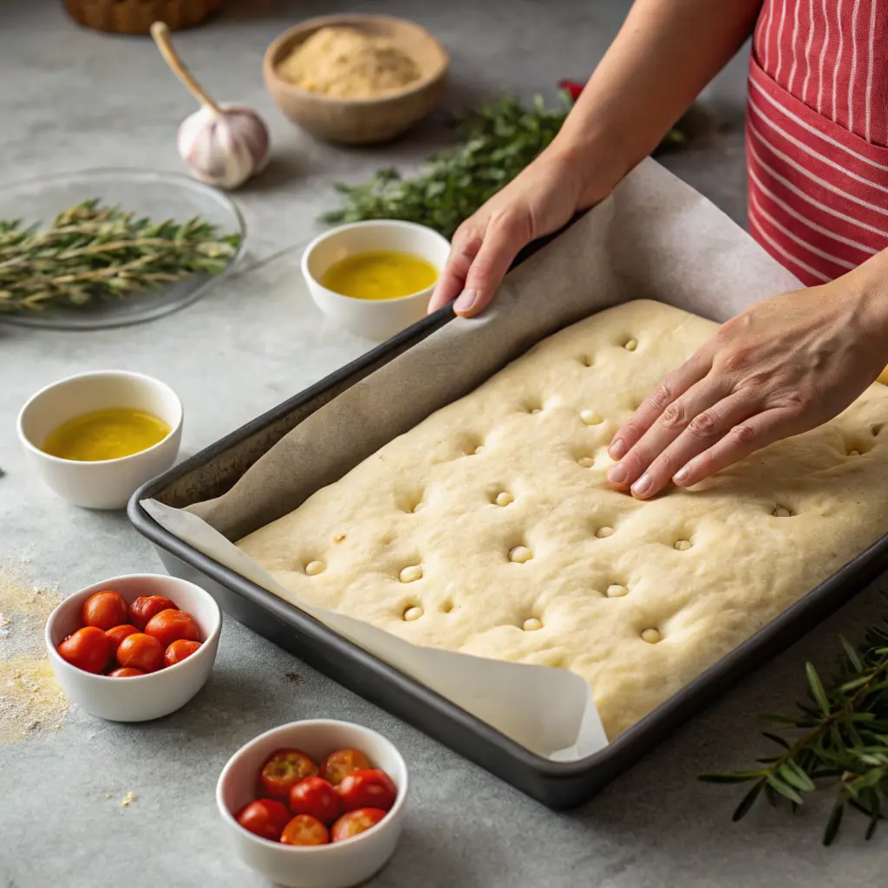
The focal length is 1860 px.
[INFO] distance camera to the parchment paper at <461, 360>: 106.8 cm
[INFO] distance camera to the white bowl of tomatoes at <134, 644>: 90.9 cm
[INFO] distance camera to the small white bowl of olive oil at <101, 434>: 107.5 cm
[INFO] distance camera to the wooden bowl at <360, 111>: 138.5 cm
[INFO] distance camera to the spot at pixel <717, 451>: 95.8 cm
